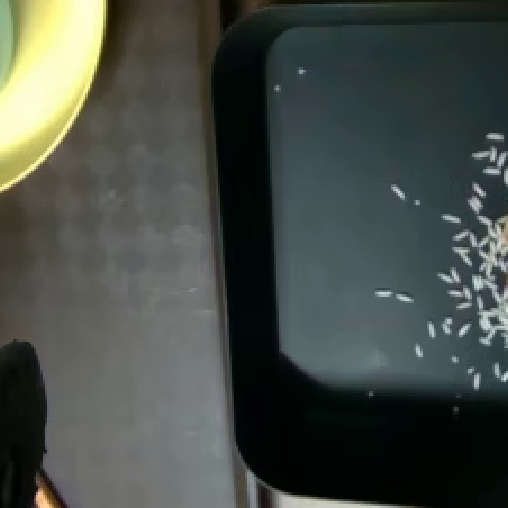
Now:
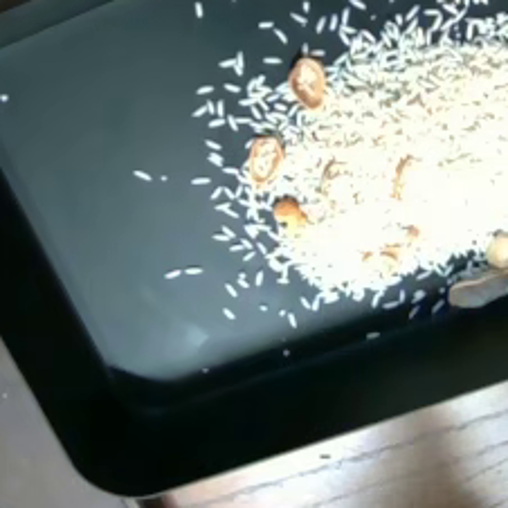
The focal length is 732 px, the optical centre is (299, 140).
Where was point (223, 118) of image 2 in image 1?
[500, 169]
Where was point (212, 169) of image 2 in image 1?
[467, 212]
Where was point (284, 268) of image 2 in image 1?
[492, 330]
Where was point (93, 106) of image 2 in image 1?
[381, 111]
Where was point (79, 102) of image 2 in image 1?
[370, 102]
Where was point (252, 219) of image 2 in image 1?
[484, 272]
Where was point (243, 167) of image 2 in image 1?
[498, 221]
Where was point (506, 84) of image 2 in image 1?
out of view
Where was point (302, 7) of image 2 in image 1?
out of view
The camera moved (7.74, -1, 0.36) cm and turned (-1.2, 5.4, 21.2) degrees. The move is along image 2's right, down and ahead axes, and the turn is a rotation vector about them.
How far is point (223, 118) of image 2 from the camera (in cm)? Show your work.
In image 1: (500, 169)
Lens distortion: small
Corrected for the turn = (500, 169) rotated by (1.2, -5.4, -21.2) degrees = (423, 93)
Disparity in x = 423 − 223 = 200 px
Pixels from centre = 423 − 299 = 124 px
Depth = (focal length × move right − pixels from centre × move ahead) / disparity = (732 × 7.74 − 124 × 0.36) / 200 = (5665.68 − 44.64) / 200 = 5621.04 / 200 = 28.1 cm
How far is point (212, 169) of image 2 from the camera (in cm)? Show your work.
In image 1: (467, 212)
Lens distortion: small
Corrected for the turn = (467, 212) rotated by (1.2, -5.4, -21.2) degrees = (409, 144)
Disparity in x = 409 − 212 = 197 px
Pixels from centre = 409 − 299 = 110 px
Depth = (focal length × move right − pixels from centre × move ahead) / disparity = (732 × 7.74 − 110 × 0.36) / 197 = (5665.68 − 39.6) / 197 = 5626.08 / 197 = 28.6 cm
